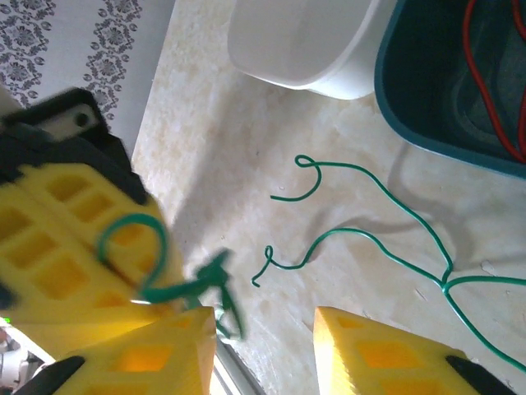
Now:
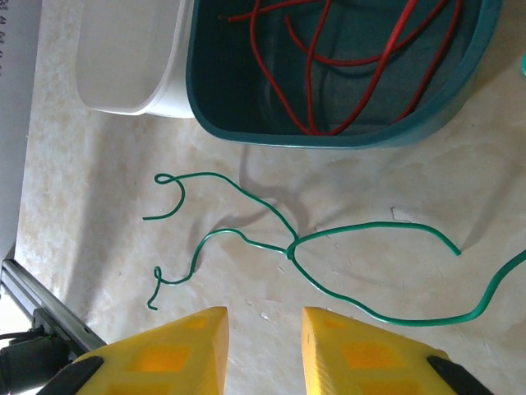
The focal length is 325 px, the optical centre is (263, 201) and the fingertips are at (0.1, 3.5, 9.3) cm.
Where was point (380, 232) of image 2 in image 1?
out of view
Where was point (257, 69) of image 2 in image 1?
[455, 63]
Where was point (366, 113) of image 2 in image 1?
out of view
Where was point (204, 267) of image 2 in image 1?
[320, 261]
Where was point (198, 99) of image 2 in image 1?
[386, 85]
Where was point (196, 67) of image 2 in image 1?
[393, 49]
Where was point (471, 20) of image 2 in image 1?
out of view
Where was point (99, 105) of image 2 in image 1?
[249, 69]
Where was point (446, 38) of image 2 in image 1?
out of view
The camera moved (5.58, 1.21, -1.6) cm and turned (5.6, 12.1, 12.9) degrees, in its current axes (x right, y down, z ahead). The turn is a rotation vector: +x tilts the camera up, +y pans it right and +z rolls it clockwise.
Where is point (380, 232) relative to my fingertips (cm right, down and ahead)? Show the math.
Same point in image 1: out of view, so can't triangulate
Depth by eye: about 19.2 cm
Right of the camera = (x - centre x) * depth / focal length = (380 - 263) * 19.2 / 325 = 6.9 cm
Down from the camera = (y - centre y) * depth / focal length = (232 - 201) * 19.2 / 325 = 1.8 cm
Offset = (right, down, depth) - fingertips = (6.9, 1.8, 19.2) - (0.1, 3.5, 9.3) = (6.8, -1.7, 9.9) cm
Between the fingers? no
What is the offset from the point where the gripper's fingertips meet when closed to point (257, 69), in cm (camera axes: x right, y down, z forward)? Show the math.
Same point in image 1: (455, 63)
Lens distortion: small
With the camera's turn undone = (455, 63) rotated by (-5.6, -12.1, -12.9) degrees = (340, 81)
Disparity in x = 340 - 257 = 83 px
Pixels from centre = 340 - 263 = 77 px
Depth = (focal length * move right - pixels from centre * move ahead) / disparity = (325 * 5.58 - 77 * (-1.6)) / 83 = (1813.5 - (-123.2)) / 83 = 1936.7 / 83 = 23.3 cm
Right of the camera = (x - centre x) * depth / focal length = (257 - 263) * 23.3 / 325 = -0.4 cm
Down from the camera = (y - centre y) * depth / focal length = (69 - 201) * 23.3 / 325 = -9.5 cm
Offset = (right, down, depth) - fingertips = (-0.4, -9.5, 23.3) - (0.1, 3.5, 9.3) = (-0.5, -13.0, 14.0) cm
Between the fingers? no
